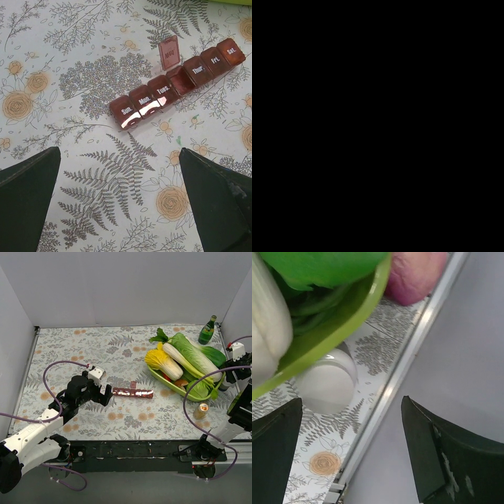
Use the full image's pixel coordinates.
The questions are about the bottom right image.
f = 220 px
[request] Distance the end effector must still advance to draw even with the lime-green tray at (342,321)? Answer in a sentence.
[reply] The forward offset of the lime-green tray at (342,321) from the gripper's fingertips along the gripper's axis is 0.042 meters.
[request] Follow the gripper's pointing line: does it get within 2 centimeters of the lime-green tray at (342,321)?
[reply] no
